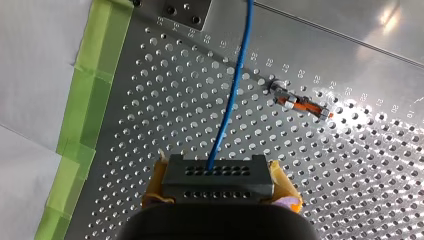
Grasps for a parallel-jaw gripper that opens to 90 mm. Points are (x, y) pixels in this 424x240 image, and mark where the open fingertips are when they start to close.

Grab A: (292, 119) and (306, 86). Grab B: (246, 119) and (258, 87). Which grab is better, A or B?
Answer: A

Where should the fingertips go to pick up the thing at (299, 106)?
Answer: [[294, 122], [308, 84]]

